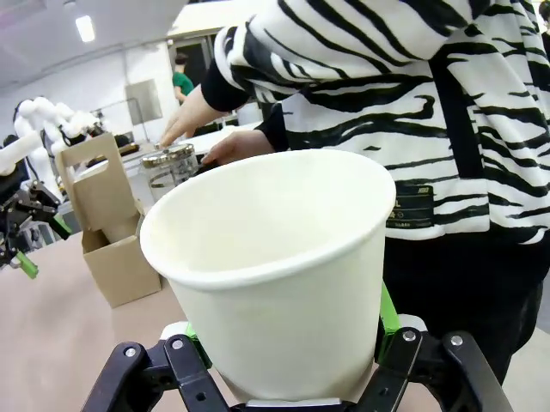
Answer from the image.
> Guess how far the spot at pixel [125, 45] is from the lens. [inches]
About 199.2 inches from the camera.
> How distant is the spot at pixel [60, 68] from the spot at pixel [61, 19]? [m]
Just about 2.668 metres.
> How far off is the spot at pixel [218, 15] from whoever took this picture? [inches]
Roughly 215.2 inches.
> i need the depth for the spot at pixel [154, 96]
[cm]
Roughly 563.8 centimetres.
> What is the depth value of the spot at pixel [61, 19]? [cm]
That's 250.0 centimetres.
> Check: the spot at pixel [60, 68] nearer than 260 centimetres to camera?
No.
